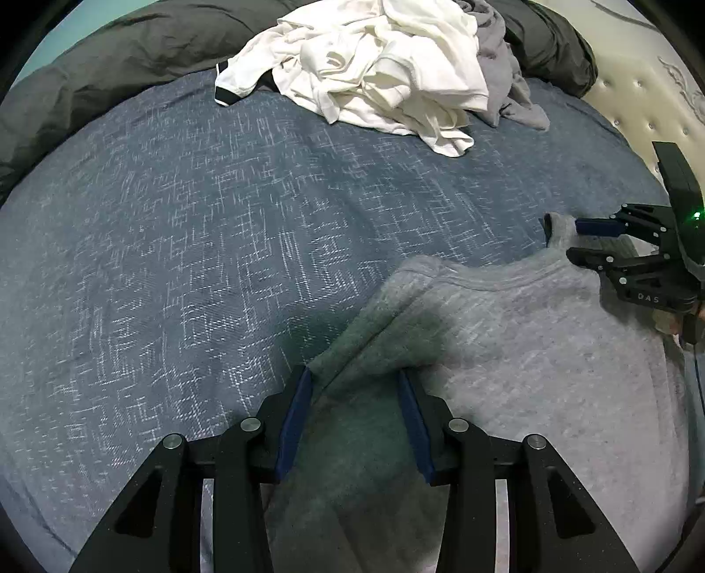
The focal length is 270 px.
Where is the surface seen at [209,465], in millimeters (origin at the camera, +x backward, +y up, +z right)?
(-61, -49, -42)

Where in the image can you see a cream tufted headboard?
(638, 110)

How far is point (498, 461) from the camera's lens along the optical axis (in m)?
0.062

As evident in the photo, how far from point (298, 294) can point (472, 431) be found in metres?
0.106

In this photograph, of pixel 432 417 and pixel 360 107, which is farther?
pixel 360 107

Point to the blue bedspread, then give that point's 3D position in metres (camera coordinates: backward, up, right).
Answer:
(176,264), at (-0.138, 0.022, -0.107)

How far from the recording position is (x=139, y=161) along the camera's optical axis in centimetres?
17.2

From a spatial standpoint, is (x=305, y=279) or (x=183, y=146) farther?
(x=183, y=146)

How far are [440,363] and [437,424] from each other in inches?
1.89

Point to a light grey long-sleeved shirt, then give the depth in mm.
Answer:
(528,352), 132 mm

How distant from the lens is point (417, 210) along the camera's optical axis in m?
0.180

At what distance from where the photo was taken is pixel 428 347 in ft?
0.392

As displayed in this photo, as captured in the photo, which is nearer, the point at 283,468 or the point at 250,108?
the point at 283,468

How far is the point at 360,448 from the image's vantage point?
109 mm

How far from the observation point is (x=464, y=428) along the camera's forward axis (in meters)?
0.073

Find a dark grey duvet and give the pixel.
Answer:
[110,66]

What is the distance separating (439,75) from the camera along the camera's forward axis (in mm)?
155

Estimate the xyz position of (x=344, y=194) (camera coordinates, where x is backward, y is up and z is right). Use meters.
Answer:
(-0.178, 0.074, -0.006)

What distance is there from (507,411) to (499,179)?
0.203 m

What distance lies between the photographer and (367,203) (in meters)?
0.176

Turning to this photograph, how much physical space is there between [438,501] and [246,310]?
13.6 centimetres
